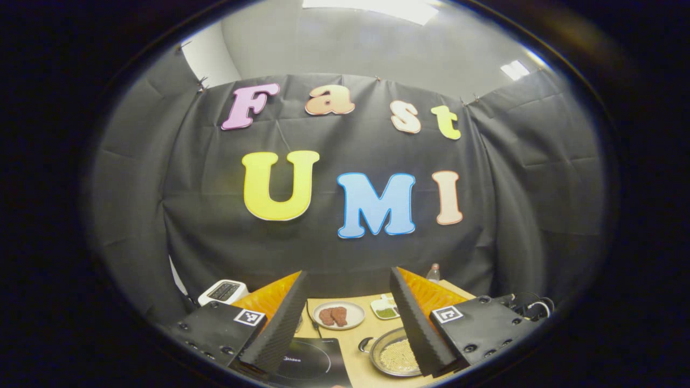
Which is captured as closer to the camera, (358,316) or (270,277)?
(358,316)

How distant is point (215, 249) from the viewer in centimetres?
61.1

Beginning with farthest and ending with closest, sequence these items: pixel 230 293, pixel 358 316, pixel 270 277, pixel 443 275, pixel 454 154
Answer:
pixel 454 154 → pixel 443 275 → pixel 270 277 → pixel 358 316 → pixel 230 293

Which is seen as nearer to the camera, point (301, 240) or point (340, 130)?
point (301, 240)

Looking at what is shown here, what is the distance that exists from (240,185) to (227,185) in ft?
0.225

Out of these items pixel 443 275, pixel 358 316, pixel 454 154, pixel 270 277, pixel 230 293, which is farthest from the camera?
pixel 454 154

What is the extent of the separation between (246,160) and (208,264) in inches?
25.05

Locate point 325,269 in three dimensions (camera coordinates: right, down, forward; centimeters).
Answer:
(-8.4, 37.7, 70.8)

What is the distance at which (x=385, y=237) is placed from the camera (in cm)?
76.5

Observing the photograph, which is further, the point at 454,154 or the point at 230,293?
the point at 454,154

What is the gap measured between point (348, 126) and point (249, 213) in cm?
68.3

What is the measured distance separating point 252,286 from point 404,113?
138.8 cm

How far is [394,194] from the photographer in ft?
2.633

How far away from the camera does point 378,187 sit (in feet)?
2.633

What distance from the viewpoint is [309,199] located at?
29.29 inches

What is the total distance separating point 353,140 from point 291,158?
32.0cm

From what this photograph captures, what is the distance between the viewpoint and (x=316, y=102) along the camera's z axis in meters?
0.847

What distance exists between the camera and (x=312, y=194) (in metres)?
0.749

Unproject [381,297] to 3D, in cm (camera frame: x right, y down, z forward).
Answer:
(17.6, 54.4, 66.6)

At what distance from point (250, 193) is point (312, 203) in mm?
293

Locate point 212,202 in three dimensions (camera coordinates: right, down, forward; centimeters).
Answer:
(-62.4, 3.7, 63.7)

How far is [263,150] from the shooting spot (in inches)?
29.20

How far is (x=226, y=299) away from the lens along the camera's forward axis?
0.364 metres
